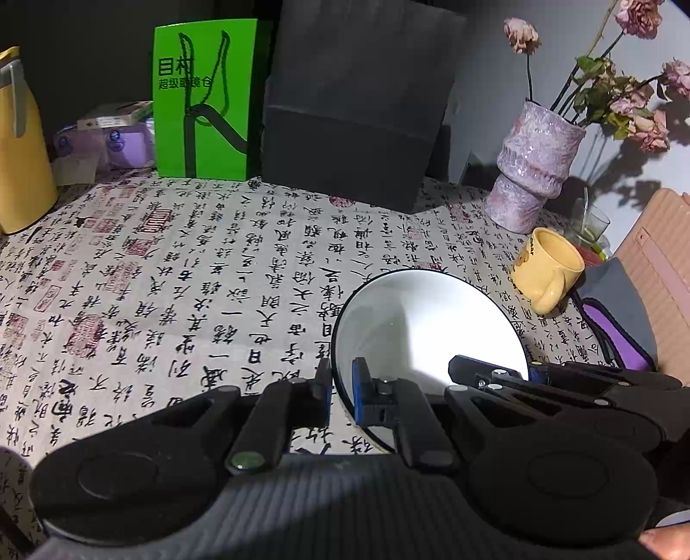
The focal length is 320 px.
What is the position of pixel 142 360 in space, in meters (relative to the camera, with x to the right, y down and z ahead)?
(-0.193, 0.071, 0.262)

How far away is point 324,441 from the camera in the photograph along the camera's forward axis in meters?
0.25

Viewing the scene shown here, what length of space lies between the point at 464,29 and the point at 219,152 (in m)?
0.42

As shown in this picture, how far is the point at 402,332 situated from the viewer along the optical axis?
211mm

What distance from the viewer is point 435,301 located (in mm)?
206

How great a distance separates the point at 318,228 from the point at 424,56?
0.29 m

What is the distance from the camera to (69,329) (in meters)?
0.26

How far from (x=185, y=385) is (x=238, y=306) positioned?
105 mm

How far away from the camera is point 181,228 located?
15.93 inches

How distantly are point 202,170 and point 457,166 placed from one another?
4.898 ft

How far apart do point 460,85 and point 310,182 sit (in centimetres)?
167.4

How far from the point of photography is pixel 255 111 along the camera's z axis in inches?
17.68

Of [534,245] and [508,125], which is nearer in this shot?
[534,245]

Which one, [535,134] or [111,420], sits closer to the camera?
[111,420]

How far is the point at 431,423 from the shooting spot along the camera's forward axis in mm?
76

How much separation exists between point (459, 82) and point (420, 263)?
5.857ft

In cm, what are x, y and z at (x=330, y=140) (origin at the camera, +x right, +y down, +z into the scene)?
(-1.9, -22.4, 45.6)

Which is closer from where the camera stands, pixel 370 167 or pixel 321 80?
pixel 321 80

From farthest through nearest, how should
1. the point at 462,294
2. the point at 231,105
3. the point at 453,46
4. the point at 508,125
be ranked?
the point at 508,125 → the point at 231,105 → the point at 453,46 → the point at 462,294

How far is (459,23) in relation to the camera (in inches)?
11.84

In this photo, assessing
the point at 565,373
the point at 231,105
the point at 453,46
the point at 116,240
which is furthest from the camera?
the point at 231,105

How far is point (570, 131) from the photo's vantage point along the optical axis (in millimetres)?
393

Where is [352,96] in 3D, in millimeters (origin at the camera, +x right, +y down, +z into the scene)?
(13, -275, 407)
